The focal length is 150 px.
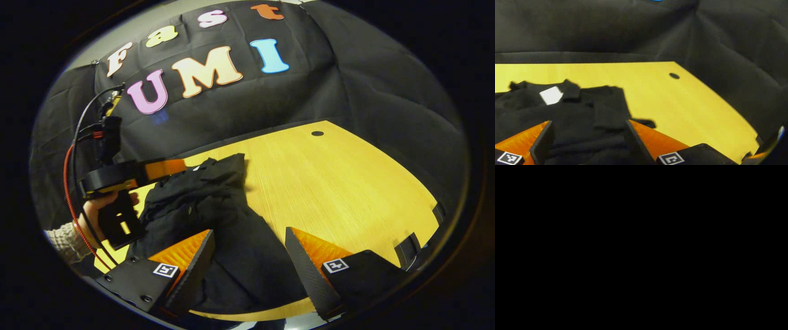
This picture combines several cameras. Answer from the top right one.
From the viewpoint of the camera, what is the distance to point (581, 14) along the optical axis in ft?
1.563

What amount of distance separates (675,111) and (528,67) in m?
0.469

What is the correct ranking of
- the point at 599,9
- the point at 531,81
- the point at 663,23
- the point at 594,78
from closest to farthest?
the point at 531,81 → the point at 594,78 → the point at 599,9 → the point at 663,23

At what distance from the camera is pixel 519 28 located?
1.168ft

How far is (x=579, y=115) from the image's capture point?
26.8 cm

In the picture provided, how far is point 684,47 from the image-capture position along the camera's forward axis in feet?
3.019

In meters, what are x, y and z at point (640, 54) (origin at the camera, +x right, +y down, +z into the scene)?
(0.000, -0.174, 0.775)

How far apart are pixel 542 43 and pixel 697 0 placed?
3.026 ft

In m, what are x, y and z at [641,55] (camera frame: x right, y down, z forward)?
(0.005, -0.168, 0.785)

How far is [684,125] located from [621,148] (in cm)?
17.7

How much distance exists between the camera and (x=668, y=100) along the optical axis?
41.4cm

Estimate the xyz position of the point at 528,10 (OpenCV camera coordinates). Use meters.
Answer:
(-0.406, -0.308, 0.335)

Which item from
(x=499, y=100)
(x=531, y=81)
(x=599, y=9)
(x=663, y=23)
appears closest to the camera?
(x=499, y=100)

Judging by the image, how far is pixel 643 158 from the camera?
3.73 inches

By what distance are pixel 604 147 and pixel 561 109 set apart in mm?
128

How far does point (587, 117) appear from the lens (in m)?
0.271

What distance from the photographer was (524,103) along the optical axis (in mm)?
226

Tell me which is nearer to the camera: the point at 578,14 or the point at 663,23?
the point at 578,14

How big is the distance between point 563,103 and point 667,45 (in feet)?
2.365

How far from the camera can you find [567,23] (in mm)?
465

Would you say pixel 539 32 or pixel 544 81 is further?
pixel 539 32

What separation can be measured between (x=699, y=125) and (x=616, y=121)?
0.234m

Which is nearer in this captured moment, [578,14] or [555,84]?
[555,84]
